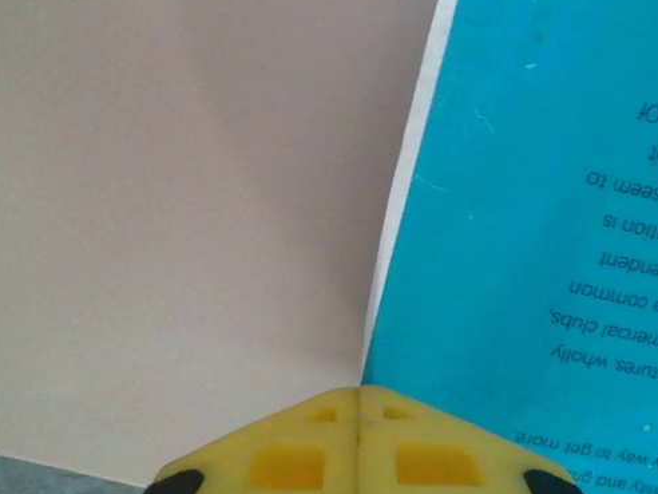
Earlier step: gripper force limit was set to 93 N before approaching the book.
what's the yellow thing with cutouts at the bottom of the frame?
the gripper's fingers
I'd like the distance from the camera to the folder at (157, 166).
4.4 in, roughly.
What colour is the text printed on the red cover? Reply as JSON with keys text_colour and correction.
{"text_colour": "black", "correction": "the cover is blue, not red"}
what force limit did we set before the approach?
The gripper force limit was set to 93 N.
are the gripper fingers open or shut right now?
shut, tips touching
